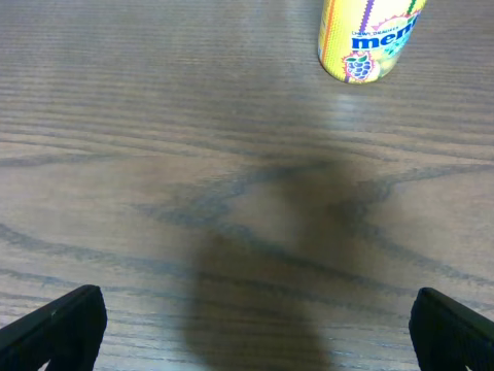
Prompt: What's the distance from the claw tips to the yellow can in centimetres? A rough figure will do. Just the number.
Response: 17

